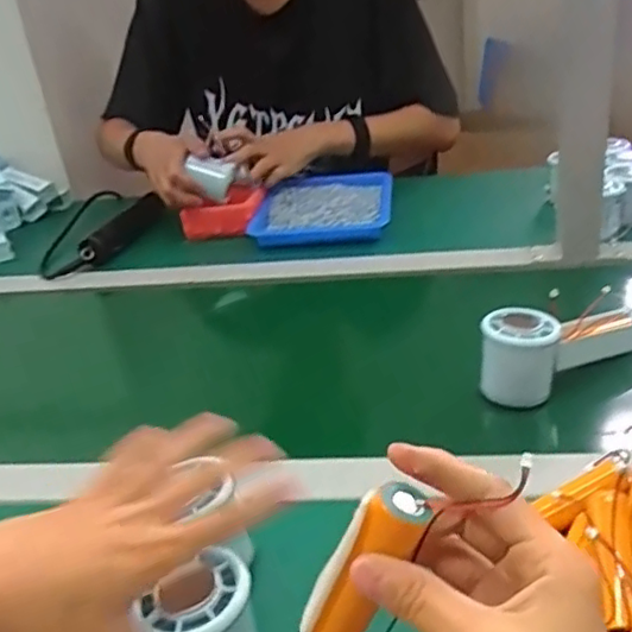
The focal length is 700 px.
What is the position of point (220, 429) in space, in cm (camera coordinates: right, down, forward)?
(-5.1, 6.1, 37.7)

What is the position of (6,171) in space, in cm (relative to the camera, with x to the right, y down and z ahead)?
(-48.3, -22.5, 109.7)

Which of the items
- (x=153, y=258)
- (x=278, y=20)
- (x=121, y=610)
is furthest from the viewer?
(x=278, y=20)

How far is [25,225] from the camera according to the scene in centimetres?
107.0

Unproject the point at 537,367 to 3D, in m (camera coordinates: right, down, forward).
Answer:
(0.167, 0.039, 0.523)

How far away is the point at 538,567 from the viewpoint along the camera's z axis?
24.0cm

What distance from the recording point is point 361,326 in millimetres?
1321

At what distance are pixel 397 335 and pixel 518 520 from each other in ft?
3.549

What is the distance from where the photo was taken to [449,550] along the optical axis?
10.94 inches

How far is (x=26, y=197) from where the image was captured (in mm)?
1052

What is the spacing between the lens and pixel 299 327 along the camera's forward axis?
51.93 inches

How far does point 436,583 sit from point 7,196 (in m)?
0.965

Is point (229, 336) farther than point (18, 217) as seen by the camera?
Yes

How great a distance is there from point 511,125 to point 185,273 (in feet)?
5.057

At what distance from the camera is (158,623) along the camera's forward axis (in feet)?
1.095

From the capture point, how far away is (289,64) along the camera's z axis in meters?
0.996

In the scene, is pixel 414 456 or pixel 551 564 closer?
pixel 551 564

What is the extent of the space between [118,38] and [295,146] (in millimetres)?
402

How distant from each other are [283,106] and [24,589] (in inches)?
35.75

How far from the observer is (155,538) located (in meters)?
0.317

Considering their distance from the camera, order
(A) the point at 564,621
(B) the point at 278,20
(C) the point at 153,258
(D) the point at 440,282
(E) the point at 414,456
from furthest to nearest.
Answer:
(D) the point at 440,282 → (B) the point at 278,20 → (C) the point at 153,258 → (E) the point at 414,456 → (A) the point at 564,621

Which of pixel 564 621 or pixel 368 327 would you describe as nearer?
pixel 564 621

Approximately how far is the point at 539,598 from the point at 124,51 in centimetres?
115.1
